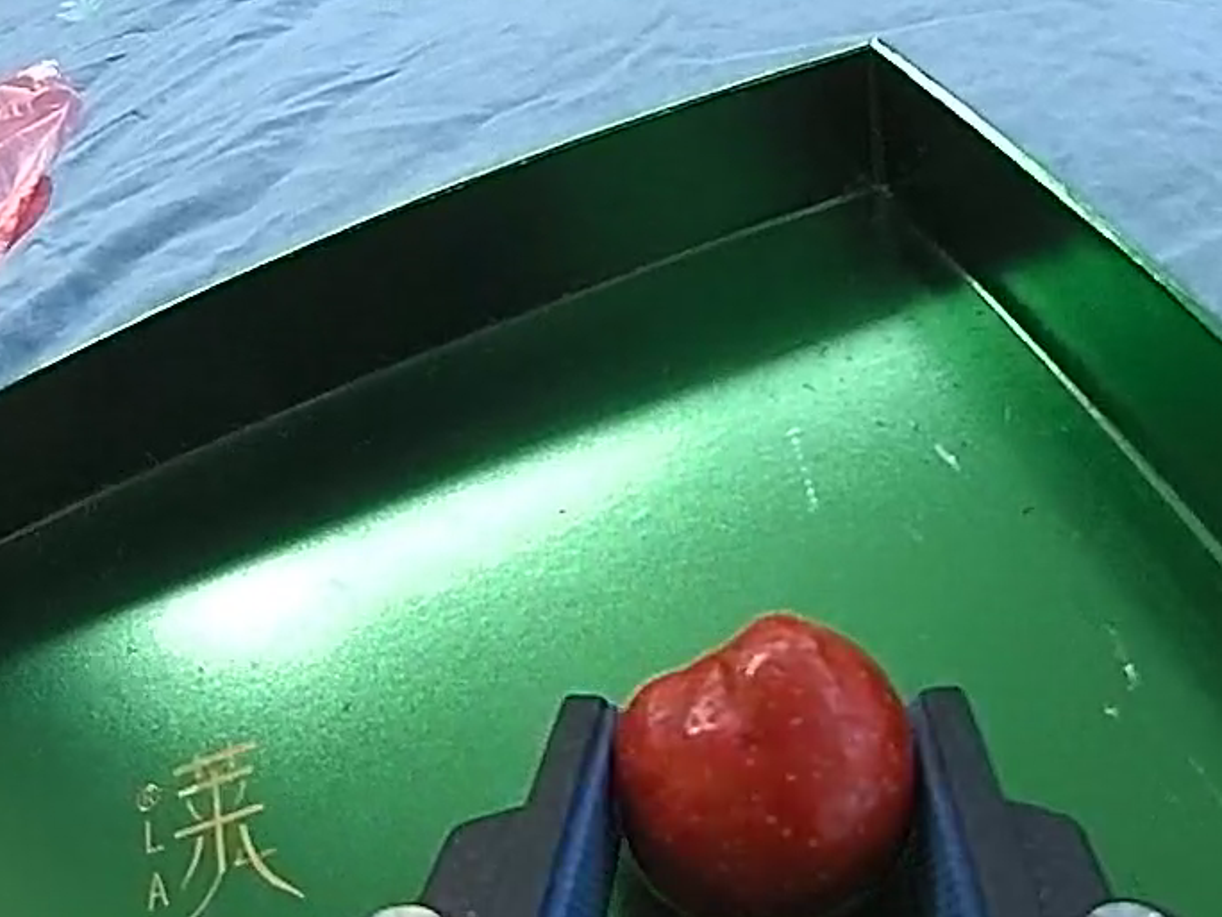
Operator: Is the small red wax apple at (767,760) more than 16 mm in width?
Robot: Yes
Operator: How far back from the lens is the small red wax apple at (767,760)? Roughly is fine.
Robot: 101 mm
Operator: What distance is there between the green tray at (270,576) and the small red wax apple at (767,760)? Roughly is fine.
Robot: 108 mm
